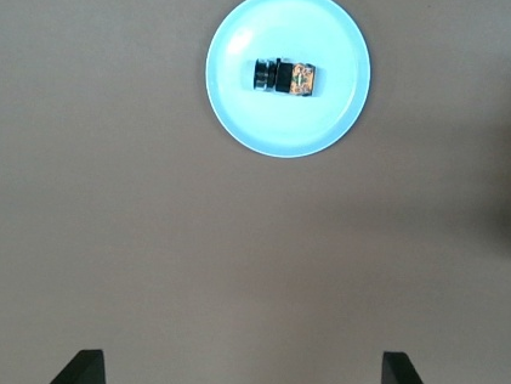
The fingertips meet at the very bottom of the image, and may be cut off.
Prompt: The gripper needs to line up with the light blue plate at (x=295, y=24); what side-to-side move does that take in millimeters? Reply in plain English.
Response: To be in line with the light blue plate, the fingertips should slide 35 millimeters to the right.

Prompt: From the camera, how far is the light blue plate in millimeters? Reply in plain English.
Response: Looking through the camera, the light blue plate is about 527 millimeters away.

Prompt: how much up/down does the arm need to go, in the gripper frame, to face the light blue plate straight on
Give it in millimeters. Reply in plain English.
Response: The end-effector-frame vertical offset from the gripper line to the light blue plate comes out to 225 millimeters up.

